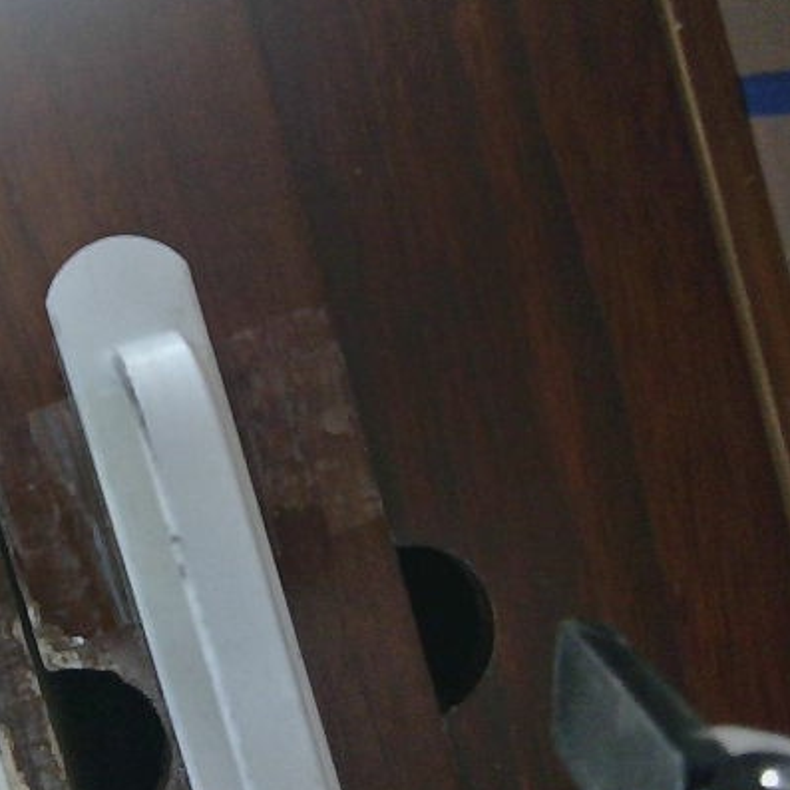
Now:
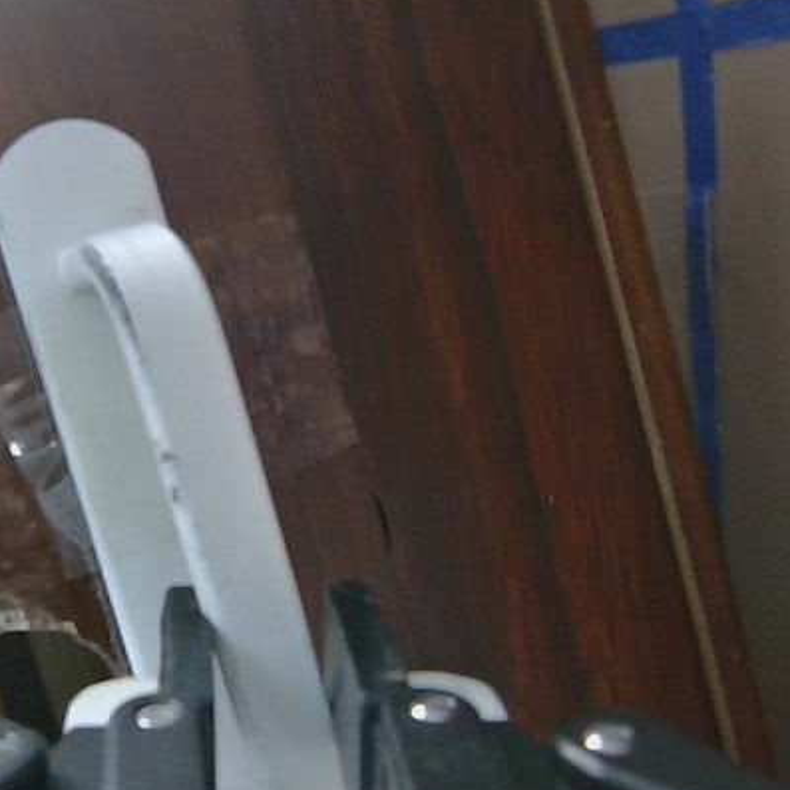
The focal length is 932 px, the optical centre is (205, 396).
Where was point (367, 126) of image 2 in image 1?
[478, 186]
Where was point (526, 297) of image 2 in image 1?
[653, 368]
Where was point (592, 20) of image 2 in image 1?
[734, 69]
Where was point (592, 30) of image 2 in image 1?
[733, 79]
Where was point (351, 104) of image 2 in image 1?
[461, 163]
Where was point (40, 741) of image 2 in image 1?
on the gripper
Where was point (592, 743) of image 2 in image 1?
on the gripper
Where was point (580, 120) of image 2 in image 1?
[717, 175]
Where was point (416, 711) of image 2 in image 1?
on the gripper
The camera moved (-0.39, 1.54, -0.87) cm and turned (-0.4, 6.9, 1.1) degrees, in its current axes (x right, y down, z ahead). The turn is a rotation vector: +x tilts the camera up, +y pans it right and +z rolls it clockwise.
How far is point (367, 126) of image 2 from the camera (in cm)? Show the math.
In image 1: (478, 186)
Lens distortion: small
Without the rotation = (478, 186) rotated by (0.4, -6.9, -1.1) degrees = (356, 181)
Disparity in y = 181 - 126 = 55 px
Pixels from centre = 181 - 396 = -215 px
Depth = (focal length · move down - pixels from centre · move ahead) / disparity = (932 · 1.54 - (-215) · (-0.87)) / 55 = (1435.28 - 187.05) / 55 = 1248.23 / 55 = 22.7 cm
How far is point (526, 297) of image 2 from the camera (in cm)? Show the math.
In image 1: (653, 368)
Lens distortion: small
Without the rotation = (653, 368) rotated by (0.4, -6.9, -1.1) degrees = (521, 356)
Disparity in y = 356 - 297 = 59 px
Pixels from centre = 356 - 396 = -40 px
Depth = (focal length · move down - pixels from centre · move ahead) / disparity = (932 · 1.54 - (-40) · (-0.87)) / 59 = (1435.28 - 34.8) / 59 = 1400.48 / 59 = 23.7 cm
